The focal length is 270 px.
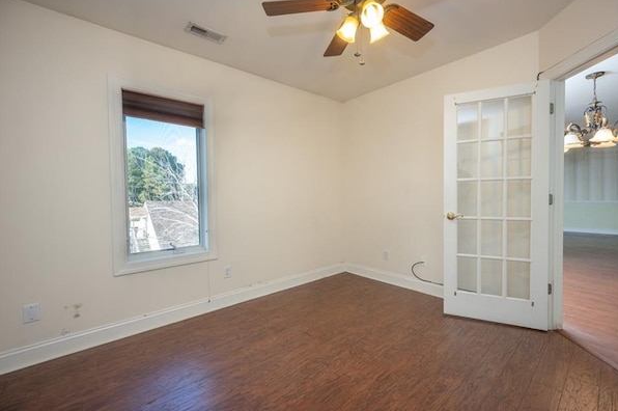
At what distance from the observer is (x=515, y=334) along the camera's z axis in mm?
2236

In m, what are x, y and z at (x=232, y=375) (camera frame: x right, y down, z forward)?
(-0.52, 1.15, 1.85)

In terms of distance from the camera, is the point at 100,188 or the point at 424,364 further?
the point at 100,188

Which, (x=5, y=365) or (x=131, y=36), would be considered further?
(x=131, y=36)

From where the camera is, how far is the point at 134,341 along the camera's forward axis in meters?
2.30

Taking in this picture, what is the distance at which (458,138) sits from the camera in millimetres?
2609

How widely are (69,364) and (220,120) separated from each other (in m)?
2.41

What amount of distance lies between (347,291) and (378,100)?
2.60m

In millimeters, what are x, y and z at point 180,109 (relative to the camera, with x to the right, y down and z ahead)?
(-1268, -954, 2648)

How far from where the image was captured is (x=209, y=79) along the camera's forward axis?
2.84 metres

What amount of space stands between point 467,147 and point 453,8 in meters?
1.21

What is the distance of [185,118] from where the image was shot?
2.68m

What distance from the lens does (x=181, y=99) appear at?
105 inches

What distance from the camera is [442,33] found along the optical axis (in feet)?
7.72

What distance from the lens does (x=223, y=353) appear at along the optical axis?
211cm

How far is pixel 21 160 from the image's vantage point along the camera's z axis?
1982 mm

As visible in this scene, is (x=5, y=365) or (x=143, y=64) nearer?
(x=5, y=365)

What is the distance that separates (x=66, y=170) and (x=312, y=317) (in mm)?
2453

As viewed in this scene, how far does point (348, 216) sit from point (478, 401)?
2797 mm

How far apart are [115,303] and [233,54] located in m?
2.58

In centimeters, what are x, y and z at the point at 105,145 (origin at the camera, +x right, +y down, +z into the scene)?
(-173, -51, 229)
